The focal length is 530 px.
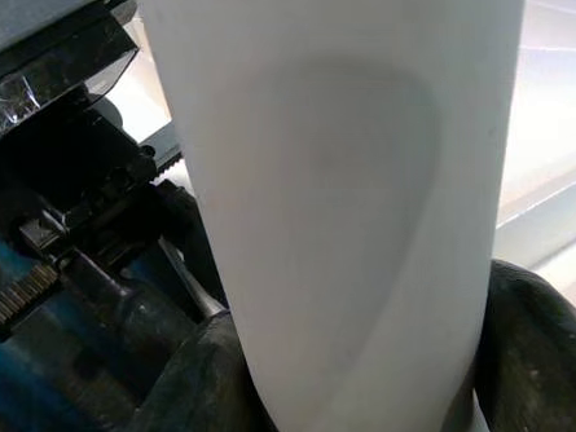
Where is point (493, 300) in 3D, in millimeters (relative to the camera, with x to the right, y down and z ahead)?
(29, 12, 71)

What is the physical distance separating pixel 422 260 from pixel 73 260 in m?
0.127

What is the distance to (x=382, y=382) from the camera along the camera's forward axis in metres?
0.064

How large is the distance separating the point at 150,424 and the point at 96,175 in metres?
0.106

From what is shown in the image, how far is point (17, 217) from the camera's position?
6.42 inches

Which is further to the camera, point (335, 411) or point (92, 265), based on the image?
point (92, 265)

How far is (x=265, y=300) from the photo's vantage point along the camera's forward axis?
0.202 feet

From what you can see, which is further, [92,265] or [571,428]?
[92,265]

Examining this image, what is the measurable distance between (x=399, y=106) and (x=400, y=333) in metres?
0.026

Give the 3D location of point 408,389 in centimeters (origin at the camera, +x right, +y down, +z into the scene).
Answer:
(1.5, 2.2, 6.5)

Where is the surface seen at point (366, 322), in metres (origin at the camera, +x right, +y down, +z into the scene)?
(0.009, 0.012, 0.059)

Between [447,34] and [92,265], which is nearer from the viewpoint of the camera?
[447,34]

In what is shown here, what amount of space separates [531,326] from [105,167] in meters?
0.126

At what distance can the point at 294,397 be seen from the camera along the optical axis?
0.220ft

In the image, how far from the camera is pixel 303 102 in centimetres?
5.4

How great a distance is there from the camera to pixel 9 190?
5.88 inches

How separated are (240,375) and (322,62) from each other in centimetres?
4.1

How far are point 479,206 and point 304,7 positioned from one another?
1.12 inches

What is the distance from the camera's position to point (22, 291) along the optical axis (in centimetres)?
17.4

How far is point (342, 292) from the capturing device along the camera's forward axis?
0.191 feet

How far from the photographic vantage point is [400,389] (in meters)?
0.065
